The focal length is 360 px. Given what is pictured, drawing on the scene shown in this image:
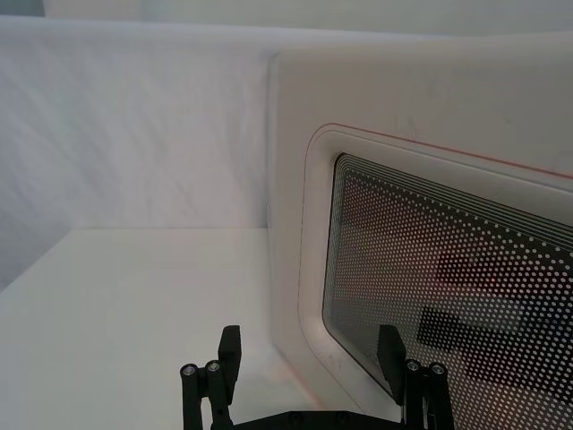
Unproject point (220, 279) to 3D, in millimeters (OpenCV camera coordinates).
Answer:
(-85, 79, 436)

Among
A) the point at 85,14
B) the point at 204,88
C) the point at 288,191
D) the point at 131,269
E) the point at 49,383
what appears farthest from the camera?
the point at 85,14

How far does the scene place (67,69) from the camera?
45.7 cm

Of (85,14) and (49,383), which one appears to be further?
(85,14)

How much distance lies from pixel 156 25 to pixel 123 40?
0.047 meters

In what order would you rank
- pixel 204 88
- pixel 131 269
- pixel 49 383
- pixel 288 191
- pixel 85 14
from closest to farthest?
pixel 288 191
pixel 49 383
pixel 131 269
pixel 204 88
pixel 85 14

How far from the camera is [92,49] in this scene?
17.78 inches

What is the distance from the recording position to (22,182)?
50.8 cm

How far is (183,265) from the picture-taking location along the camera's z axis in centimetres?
46.2

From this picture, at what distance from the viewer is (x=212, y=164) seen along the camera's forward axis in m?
0.534

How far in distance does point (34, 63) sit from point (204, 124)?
222mm

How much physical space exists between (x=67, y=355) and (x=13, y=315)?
0.305 feet

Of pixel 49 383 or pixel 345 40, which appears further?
pixel 345 40

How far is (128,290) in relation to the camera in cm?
40.7

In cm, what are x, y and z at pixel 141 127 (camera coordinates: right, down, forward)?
(-21.0, -12.4, 49.9)

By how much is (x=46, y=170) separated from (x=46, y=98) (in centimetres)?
10.3

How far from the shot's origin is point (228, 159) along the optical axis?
1.751 ft

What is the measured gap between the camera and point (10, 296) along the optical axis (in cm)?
38.4

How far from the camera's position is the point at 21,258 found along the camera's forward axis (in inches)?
21.76

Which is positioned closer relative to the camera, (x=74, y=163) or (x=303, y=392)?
(x=303, y=392)

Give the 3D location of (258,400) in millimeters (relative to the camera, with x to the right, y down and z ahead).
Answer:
(-25, 147, 278)

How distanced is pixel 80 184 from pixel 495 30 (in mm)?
736

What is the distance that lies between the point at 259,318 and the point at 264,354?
52mm
